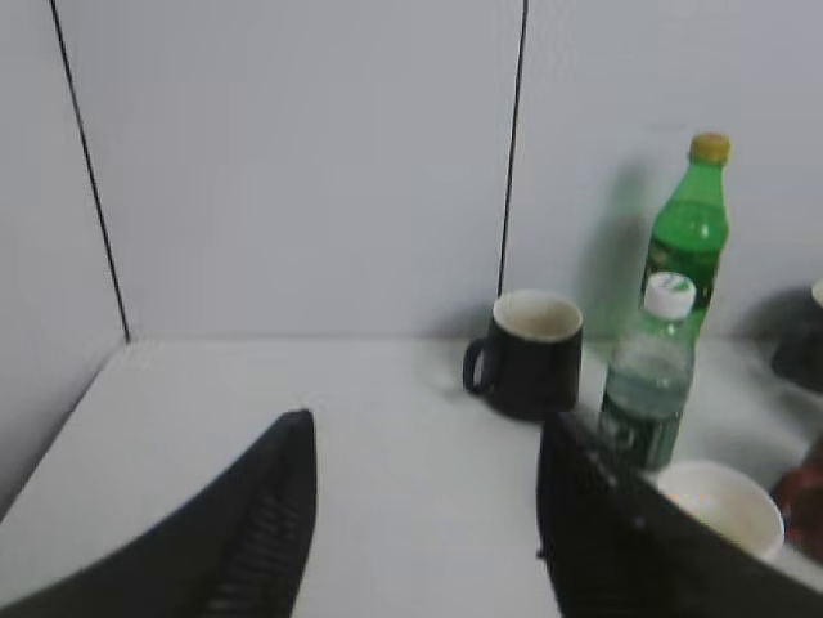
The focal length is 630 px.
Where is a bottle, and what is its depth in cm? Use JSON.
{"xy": [652, 361], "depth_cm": 46.6}
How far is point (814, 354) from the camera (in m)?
0.598
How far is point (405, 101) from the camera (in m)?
0.572
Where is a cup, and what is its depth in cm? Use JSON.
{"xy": [527, 354], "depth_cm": 54.5}
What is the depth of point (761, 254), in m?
0.657
